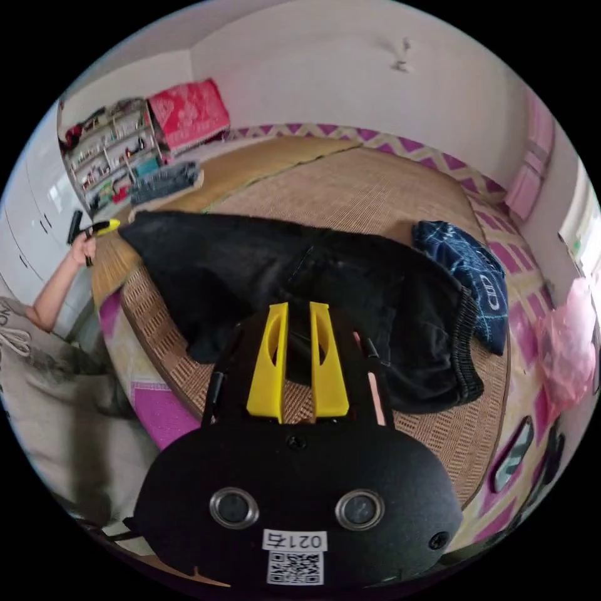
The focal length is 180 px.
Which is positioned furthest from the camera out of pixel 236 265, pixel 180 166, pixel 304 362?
pixel 180 166

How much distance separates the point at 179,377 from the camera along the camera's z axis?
0.825 feet

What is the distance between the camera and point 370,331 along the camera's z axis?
0.259 m

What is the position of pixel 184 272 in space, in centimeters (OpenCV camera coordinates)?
(-26.7, -7.4, 34.5)

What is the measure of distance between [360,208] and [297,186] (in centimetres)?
26.2

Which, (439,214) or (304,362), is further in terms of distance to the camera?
(439,214)

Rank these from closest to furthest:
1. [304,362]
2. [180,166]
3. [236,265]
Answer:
[304,362], [236,265], [180,166]

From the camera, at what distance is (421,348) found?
23.4 cm

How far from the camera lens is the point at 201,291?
12.33 inches

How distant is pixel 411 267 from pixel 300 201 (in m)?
0.405

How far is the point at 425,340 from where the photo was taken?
0.775 feet

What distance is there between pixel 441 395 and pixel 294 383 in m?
0.230

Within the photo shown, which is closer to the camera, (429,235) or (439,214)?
(429,235)

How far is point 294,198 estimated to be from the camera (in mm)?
534

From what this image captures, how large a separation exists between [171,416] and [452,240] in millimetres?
754

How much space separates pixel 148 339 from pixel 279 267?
0.314 m

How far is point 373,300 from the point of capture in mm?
283

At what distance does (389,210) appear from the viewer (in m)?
0.513

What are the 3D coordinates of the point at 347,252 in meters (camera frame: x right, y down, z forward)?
(0.086, -0.107, 0.345)

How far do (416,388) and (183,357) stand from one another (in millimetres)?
387

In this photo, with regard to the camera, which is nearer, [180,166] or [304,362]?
[304,362]

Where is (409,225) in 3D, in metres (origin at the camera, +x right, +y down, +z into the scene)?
(0.325, -0.249, 0.465)

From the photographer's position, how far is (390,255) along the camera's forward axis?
323mm
